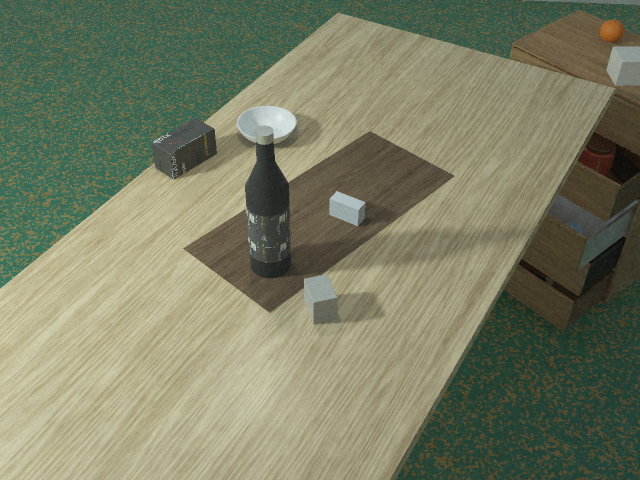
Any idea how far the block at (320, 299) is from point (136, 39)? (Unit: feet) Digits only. 8.8
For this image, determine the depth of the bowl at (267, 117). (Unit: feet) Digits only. 6.0
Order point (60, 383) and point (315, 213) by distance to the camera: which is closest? point (60, 383)
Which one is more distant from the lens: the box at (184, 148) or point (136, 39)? point (136, 39)
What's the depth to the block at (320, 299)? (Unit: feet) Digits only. 4.5
